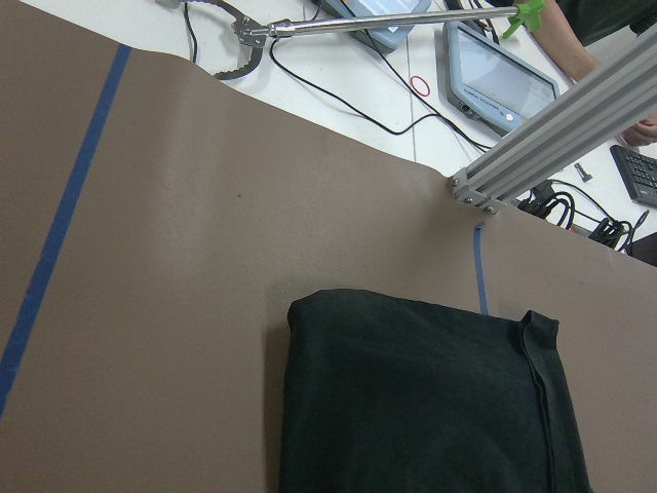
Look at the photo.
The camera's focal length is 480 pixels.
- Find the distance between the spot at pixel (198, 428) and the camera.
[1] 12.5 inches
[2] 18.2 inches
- [1]
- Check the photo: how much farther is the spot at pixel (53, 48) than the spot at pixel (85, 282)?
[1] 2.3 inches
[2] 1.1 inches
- [1]
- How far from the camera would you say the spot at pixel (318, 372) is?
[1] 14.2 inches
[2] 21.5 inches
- [1]
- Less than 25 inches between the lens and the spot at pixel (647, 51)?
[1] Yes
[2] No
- [1]
